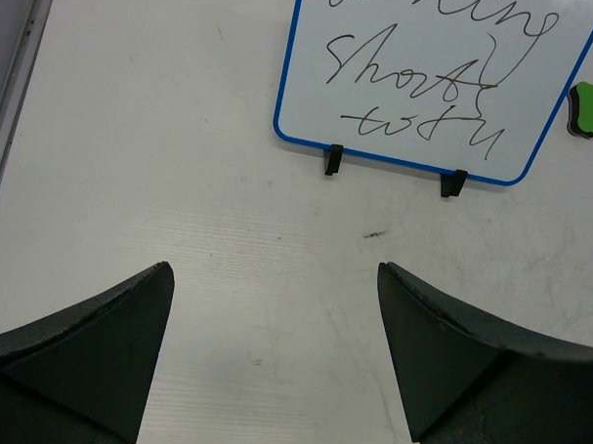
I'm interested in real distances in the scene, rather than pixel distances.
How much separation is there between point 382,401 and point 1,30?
0.566 metres

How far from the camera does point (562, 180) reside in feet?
1.627

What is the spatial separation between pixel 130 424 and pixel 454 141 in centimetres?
41.8

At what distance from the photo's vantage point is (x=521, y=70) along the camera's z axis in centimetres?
40.0

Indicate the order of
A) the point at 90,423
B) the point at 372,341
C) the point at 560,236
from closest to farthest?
the point at 90,423, the point at 372,341, the point at 560,236

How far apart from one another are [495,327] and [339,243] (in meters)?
0.345

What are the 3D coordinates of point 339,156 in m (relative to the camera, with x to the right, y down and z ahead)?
(0.046, -0.071, 0.421)

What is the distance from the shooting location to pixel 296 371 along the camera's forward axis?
390mm

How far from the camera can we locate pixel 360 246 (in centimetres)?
43.1

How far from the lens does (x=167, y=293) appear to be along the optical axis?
0.140 meters

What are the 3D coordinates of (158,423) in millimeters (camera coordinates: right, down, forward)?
(-132, 193, 359)

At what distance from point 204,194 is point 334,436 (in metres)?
0.284

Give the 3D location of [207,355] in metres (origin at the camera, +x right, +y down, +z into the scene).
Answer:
(-0.089, 0.134, 0.380)

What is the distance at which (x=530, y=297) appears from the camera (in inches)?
17.80

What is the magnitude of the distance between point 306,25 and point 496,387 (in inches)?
14.94

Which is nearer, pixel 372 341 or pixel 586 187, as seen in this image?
pixel 372 341

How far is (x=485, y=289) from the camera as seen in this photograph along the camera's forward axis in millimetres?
445

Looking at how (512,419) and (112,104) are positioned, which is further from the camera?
(112,104)

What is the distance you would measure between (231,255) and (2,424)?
346mm

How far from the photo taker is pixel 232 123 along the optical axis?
0.439m

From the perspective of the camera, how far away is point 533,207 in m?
0.480

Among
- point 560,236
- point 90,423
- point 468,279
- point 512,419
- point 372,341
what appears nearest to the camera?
point 512,419

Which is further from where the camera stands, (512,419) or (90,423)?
(90,423)
